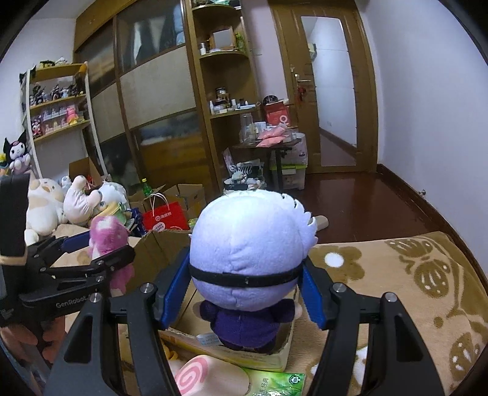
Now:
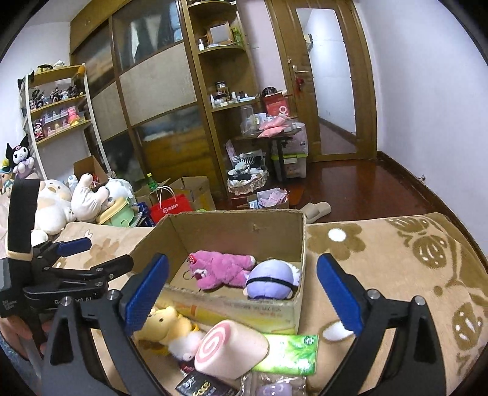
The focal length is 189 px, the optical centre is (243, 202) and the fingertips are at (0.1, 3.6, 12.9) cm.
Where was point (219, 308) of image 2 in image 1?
[197, 344]
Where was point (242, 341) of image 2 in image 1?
[221, 381]
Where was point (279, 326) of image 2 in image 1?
[263, 366]
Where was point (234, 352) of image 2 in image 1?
[212, 389]
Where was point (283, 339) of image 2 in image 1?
[267, 376]
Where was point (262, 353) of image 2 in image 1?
[243, 390]
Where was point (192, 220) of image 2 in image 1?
[177, 238]
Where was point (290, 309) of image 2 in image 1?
[275, 358]
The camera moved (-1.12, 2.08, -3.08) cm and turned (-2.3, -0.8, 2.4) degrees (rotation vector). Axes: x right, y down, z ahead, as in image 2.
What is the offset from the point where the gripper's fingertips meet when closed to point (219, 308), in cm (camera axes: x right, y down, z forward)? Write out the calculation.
Match in image 1: (197, 344)
Lens distortion: too large to triangulate
Depth: about 17.7 cm
Right of the camera: about -2.5 cm
Down from the camera: about 11.3 cm
From the fingertips = (right, down, depth) - fingertips = (-2.5, 11.3, 17.7) - (0.1, 3.6, 12.9) = (-2.6, 7.7, 4.8) cm
Between the fingers? no
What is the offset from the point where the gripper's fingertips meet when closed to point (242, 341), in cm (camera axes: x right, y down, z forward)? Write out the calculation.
Match in image 1: (221, 381)
Lens distortion: too large to triangulate
Depth: about 15.0 cm
Right of the camera: about 0.0 cm
Down from the camera: about 13.9 cm
From the fingertips = (right, down, depth) - fingertips = (0.0, 13.9, 15.0) - (0.1, 3.6, 12.9) = (-0.1, 10.3, 2.1) cm
Between the fingers? no
